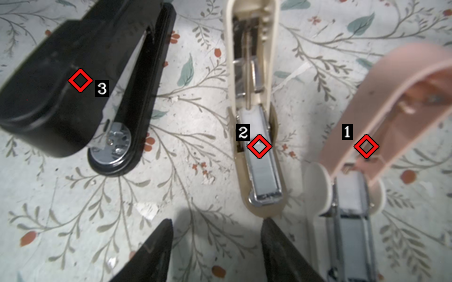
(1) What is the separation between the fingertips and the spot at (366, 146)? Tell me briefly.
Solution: Estimated at 8.7 centimetres.
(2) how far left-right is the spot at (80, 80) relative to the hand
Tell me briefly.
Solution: About 5.9 centimetres left, I think.
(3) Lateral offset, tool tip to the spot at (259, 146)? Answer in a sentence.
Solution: It's 2.6 centimetres right.
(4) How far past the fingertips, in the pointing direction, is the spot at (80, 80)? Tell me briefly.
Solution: Approx. 1.2 centimetres.
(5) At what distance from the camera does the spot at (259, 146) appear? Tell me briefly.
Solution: Estimated at 9.4 centimetres.
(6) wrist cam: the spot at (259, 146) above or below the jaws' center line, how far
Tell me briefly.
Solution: Estimate: 4.1 centimetres up.
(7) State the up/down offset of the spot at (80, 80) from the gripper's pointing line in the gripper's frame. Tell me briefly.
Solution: 7.7 centimetres up.
